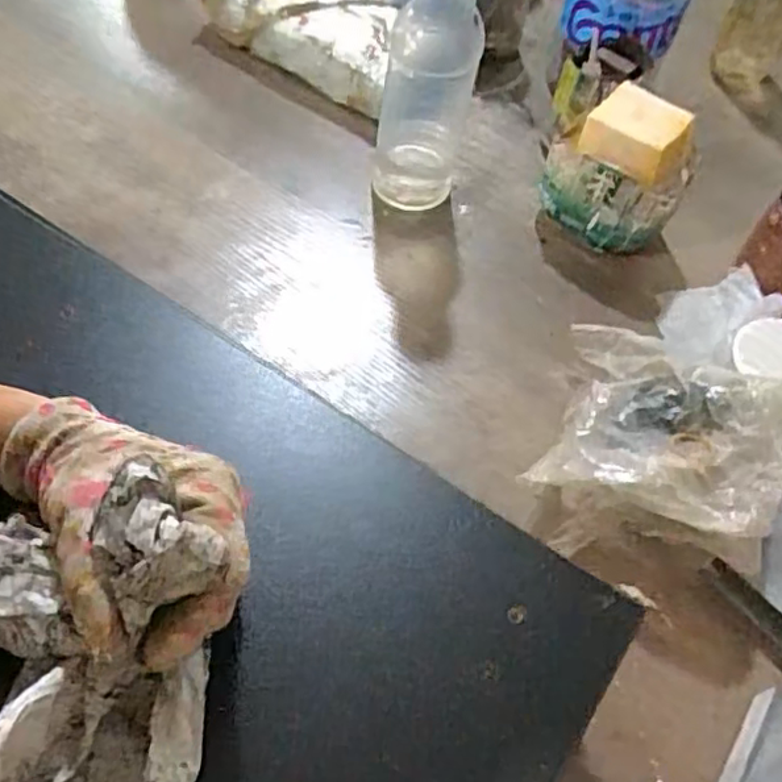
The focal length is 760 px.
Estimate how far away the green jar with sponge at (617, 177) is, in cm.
58.1
